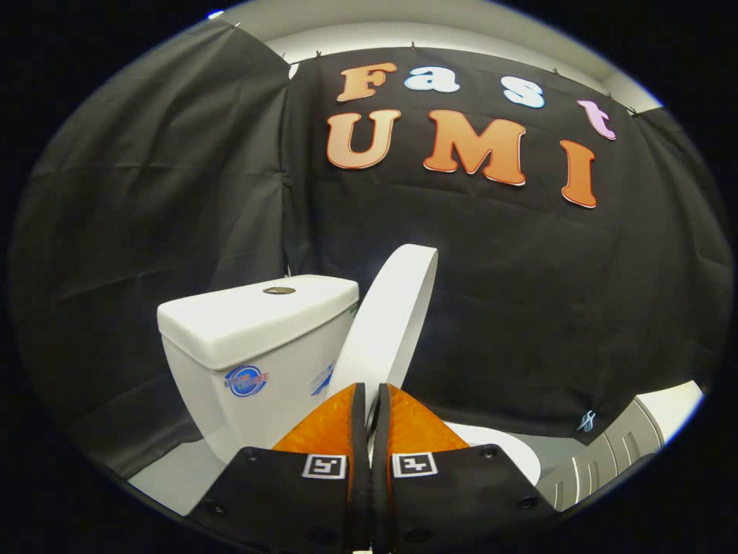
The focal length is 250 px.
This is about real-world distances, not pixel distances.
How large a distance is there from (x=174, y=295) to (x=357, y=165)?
114.7 centimetres

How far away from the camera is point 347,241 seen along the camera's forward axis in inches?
51.14

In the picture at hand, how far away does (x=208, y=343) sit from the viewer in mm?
210

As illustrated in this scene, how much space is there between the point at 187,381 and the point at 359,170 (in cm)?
123.7

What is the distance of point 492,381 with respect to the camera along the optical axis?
3.608ft

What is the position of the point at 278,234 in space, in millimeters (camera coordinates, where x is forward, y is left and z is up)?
(1348, 522, 284)

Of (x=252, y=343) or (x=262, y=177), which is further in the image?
(x=262, y=177)

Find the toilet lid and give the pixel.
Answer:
(388,315)

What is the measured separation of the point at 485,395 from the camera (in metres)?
1.131

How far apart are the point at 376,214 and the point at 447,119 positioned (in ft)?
2.220

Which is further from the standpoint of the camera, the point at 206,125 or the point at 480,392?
the point at 480,392

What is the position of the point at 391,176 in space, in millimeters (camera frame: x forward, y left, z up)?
(1107, -109, 558)

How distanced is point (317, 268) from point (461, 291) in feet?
2.672

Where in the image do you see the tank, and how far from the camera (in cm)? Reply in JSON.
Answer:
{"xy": [256, 339], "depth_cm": 27.2}

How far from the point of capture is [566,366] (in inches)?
35.01

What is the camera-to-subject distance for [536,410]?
38.91 inches

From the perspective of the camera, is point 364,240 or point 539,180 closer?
point 539,180

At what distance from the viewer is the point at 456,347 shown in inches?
45.58

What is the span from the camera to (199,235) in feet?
3.048
